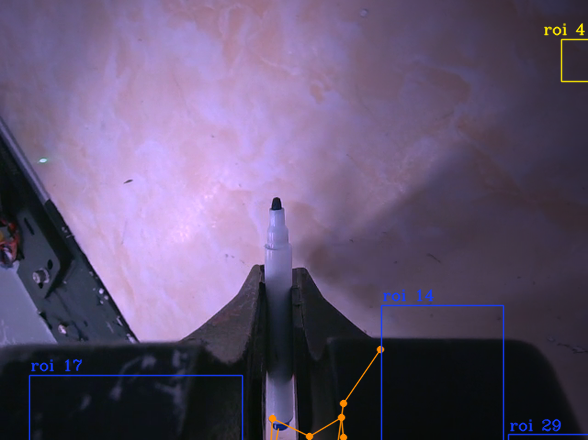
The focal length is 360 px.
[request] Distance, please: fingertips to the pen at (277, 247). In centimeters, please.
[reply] 3.7
